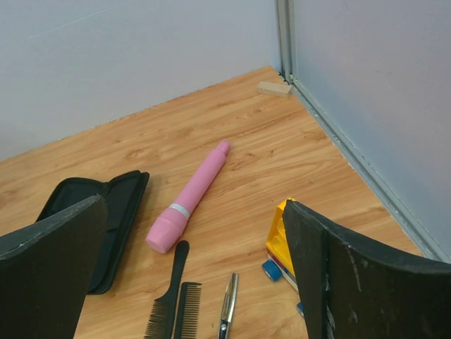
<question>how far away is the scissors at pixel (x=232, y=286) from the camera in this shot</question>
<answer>400 mm</answer>
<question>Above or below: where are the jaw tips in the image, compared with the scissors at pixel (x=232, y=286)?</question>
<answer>above</answer>
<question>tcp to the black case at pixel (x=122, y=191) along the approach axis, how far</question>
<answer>229 mm</answer>
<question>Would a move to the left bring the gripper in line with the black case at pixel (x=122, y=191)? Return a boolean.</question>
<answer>true</answer>
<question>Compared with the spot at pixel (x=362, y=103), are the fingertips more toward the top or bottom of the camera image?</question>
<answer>bottom</answer>
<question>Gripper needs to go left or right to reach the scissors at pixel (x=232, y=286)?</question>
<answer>right</answer>
